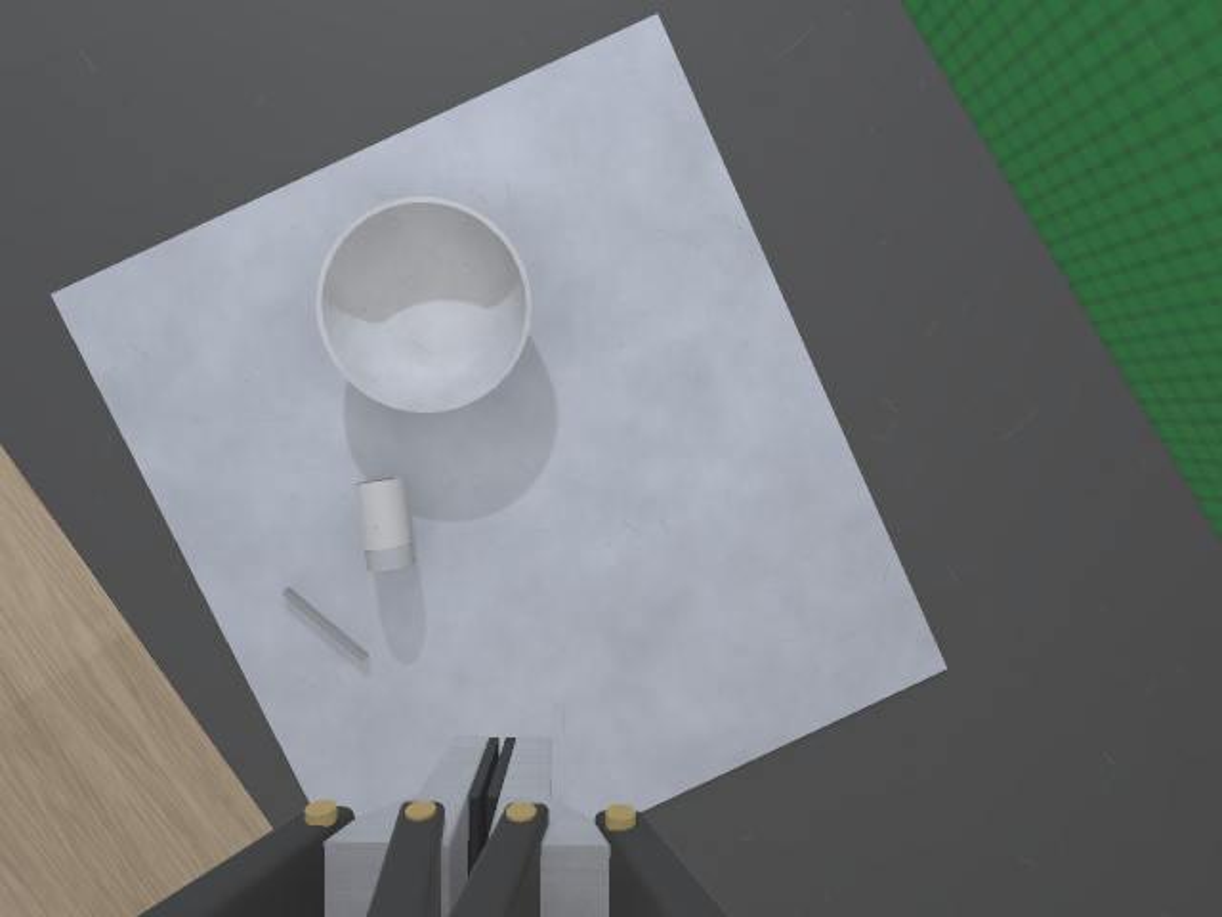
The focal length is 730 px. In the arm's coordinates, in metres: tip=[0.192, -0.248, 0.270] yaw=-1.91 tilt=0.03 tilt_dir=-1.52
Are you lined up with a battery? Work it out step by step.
Battery: at (384, 524)
Where the gripper would land: (560, 541)
Error right in the image ≈ -0.095 m
Error up in the image ≈ 0.012 m
Image right, in the arm's axes = (cos(yaw), sin(yaw)) = (cos(-1.91), sin(-1.91)) = (-0.333, -0.943)
Image up, in the arm's axes = (-sin(yaw), cos(yaw)) = (0.943, -0.333)
Move = error right × image right + error up × image up = -0.095 × (-0.333, -0.943) + 0.012 × (0.943, -0.333) = (0.043, 0.086) m
Goal = tip + move = (0.192, -0.248) + (0.043, 0.086) = (0.235, -0.162) m
Distance to move = √(0.043² + 0.086²) = 0.096 m
Lined up (within 0.02 m)? 0.096 ≥ 0.02, so no
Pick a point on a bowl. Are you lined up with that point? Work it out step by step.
Bowl: at (422, 304)
Where the gripper would land: (560, 541)
Error right in the image ≈ -0.080 m
Error up in the image ≈ 0.136 m
Image right, in the arm's axes = (cos(yaw), sin(yaw)) = (cos(-1.91), sin(-1.91)) = (-0.333, -0.943)
Image up, in the arm's axes = (-sin(yaw), cos(yaw)) = (0.943, -0.333)
Move = error right × image right + error up × image up = -0.080 × (-0.333, -0.943) + 0.136 × (0.943, -0.333) = (0.155, 0.030) m
Goal = tip + move = (0.192, -0.248) + (0.155, 0.030) = (0.347, -0.218) m
Distance to move = √(0.155² + 0.030²) = 0.158 m
Lined up (within 0.02 m)? 0.158 ≥ 0.02, so no
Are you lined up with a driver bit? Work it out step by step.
Driver bit: at (325, 623)
Where the gripper would land: (560, 541)
Error right in the image ≈ -0.135 m
Error up in the image ≈ -0.050 m
Image right, in the arm's axes = (cos(yaw), sin(yaw)) = (cos(-1.91), sin(-1.91)) = (-0.333, -0.943)
Image up, in the arm's axes = (-sin(yaw), cos(yaw)) = (0.943, -0.333)
Move = error right × image right + error up × image up = -0.135 × (-0.333, -0.943) + (-0.050) × (0.943, -0.333) = (-0.002, 0.144) m
Goal = tip + move = (0.192, -0.248) + (-0.002, 0.144) = (0.190, -0.104) m
Distance to move = √((-0.002)² + 0.144²) = 0.144 m
Lined up (within 0.02 m)? 0.144 ≥ 0.02, so no
